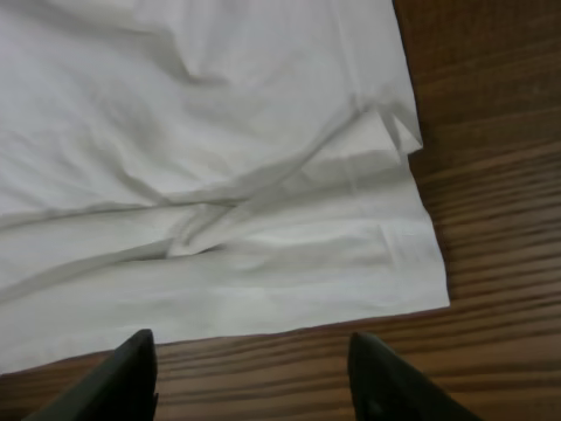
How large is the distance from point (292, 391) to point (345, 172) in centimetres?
15.5

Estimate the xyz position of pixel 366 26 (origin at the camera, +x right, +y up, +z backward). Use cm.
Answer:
(4.0, 8.7, -18.0)

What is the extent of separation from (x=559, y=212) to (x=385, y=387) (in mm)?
172

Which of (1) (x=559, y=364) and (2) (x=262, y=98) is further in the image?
(1) (x=559, y=364)

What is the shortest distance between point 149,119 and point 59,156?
0.068 m

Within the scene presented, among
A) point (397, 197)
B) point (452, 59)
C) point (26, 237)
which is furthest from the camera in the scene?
point (26, 237)

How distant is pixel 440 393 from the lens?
6.5cm

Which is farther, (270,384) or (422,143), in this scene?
(270,384)

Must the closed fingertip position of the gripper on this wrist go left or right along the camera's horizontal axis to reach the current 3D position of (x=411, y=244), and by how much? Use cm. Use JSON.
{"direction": "right", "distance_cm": 7.6}

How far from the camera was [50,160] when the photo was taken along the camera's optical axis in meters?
0.229

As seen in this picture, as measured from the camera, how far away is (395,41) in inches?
7.09

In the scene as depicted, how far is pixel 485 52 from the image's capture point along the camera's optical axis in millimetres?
176

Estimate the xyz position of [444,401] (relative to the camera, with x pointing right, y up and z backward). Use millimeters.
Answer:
(26, -31, -62)

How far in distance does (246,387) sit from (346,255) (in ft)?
0.406

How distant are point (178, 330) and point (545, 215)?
0.740ft

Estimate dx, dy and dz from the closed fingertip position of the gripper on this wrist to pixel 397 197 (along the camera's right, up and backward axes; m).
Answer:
(0.067, 0.042, -0.108)

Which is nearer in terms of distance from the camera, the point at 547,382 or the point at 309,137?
the point at 309,137

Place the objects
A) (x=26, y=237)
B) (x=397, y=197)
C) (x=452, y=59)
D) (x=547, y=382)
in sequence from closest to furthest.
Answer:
(x=452, y=59) < (x=397, y=197) < (x=547, y=382) < (x=26, y=237)

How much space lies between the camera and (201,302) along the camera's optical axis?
245mm

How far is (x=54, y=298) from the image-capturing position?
266 mm

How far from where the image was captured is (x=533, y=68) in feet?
0.574

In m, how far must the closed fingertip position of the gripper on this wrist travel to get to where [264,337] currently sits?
0.159

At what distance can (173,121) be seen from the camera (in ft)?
0.685

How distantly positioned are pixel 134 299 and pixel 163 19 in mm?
176

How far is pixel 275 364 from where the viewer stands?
0.252 metres

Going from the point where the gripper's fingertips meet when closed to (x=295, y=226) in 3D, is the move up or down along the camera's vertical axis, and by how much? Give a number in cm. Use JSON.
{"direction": "up", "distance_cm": 2.6}

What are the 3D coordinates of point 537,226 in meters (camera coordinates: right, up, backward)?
(0.129, -0.008, -0.197)
